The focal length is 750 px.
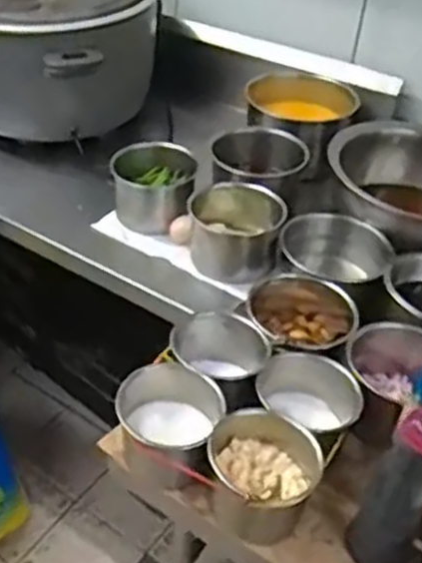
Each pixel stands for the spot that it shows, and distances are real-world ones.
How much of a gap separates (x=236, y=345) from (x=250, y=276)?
164mm

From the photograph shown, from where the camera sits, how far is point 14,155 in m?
1.385

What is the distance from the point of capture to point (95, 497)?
5.638ft

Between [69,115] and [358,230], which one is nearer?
[358,230]

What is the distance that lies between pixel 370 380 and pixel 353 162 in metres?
0.410

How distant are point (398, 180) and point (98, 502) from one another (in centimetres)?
97.2

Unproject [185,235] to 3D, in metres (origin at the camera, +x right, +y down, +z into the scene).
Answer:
(-0.041, -0.072, 1.139)

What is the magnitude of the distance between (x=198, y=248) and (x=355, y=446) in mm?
342

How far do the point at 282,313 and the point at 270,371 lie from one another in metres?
0.147

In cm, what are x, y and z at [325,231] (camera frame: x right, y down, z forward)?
(16.5, -7.6, 112.5)

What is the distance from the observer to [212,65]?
63.99 inches

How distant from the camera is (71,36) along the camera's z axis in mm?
1216

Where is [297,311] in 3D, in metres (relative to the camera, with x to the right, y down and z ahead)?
(0.117, 0.040, 1.067)

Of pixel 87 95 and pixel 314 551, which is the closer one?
pixel 314 551

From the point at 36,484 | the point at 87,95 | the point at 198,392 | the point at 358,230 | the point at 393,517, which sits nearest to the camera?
the point at 393,517

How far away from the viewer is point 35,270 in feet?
5.498

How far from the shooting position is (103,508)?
1.706 m

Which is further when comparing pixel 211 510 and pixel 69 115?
pixel 69 115

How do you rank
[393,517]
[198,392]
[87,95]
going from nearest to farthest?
[393,517]
[198,392]
[87,95]

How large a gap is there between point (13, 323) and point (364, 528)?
1210 millimetres

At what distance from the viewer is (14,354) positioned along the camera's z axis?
6.292 ft

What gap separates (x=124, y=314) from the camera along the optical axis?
1.945 m

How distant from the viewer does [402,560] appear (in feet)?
2.699
